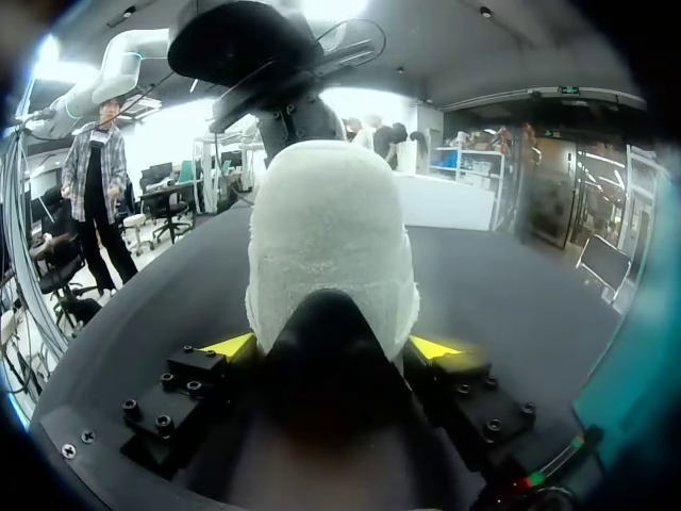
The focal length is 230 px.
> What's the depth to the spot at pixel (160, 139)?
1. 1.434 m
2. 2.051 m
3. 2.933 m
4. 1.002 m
3. 2.933 m
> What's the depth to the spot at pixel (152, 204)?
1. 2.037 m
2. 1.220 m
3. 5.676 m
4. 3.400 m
1. 2.037 m
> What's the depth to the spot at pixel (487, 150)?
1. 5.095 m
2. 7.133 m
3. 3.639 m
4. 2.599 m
4. 2.599 m
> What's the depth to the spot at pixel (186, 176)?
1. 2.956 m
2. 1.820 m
2. 1.820 m
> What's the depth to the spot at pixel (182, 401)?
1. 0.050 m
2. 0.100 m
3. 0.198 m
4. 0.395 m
1. 0.050 m
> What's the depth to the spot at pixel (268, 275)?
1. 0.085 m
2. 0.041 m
1. 0.085 m
